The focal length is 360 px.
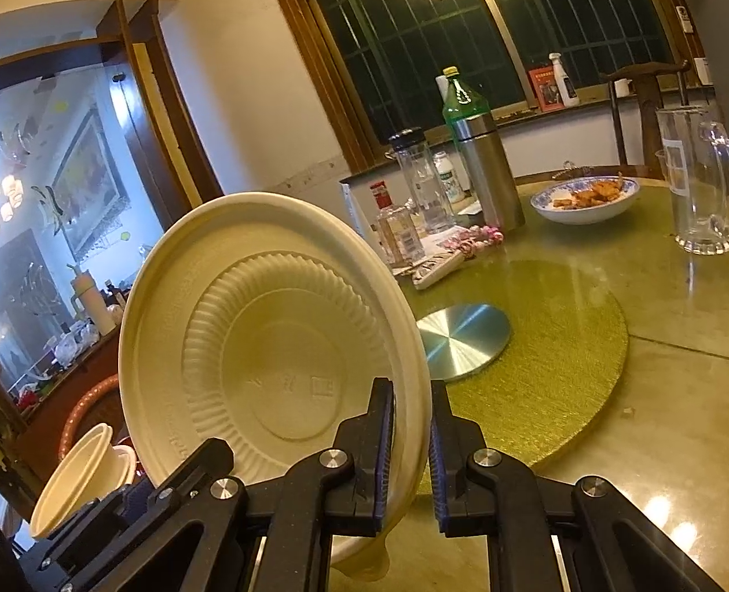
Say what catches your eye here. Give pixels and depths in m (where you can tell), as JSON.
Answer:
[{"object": "glass jug", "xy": [699, 183]}, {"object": "gold turntable", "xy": [541, 355], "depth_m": 0.268}]

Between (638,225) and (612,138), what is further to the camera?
(612,138)

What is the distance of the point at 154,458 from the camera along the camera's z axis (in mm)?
136

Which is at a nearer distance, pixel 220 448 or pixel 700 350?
pixel 220 448

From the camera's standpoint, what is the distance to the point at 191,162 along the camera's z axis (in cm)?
171.1

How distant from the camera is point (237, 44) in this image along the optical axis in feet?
5.115

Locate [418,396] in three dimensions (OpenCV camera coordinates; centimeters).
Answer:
(1.5, 2.9, 9.8)

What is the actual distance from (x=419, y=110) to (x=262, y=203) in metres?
1.800

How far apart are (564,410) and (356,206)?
0.363 metres

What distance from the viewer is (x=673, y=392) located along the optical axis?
182 mm

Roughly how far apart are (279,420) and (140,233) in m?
1.767

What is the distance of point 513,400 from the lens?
9.53 inches

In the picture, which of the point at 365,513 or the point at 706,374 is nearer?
the point at 365,513

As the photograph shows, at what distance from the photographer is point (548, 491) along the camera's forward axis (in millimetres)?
69

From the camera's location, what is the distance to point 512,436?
215 mm

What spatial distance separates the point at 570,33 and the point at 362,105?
1.167 m

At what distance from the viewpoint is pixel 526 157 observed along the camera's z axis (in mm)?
1440

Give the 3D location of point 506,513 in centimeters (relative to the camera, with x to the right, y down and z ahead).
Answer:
(2.8, 4.5, 5.9)
